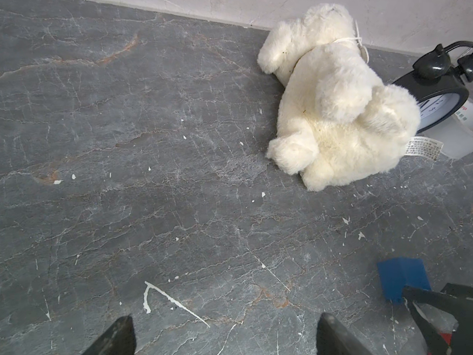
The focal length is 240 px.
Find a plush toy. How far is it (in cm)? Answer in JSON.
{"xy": [348, 119], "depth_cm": 22.6}
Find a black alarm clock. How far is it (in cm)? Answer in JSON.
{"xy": [434, 82], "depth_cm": 30.1}
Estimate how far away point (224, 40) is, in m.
0.38
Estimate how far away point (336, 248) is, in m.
0.28
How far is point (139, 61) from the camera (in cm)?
32.4
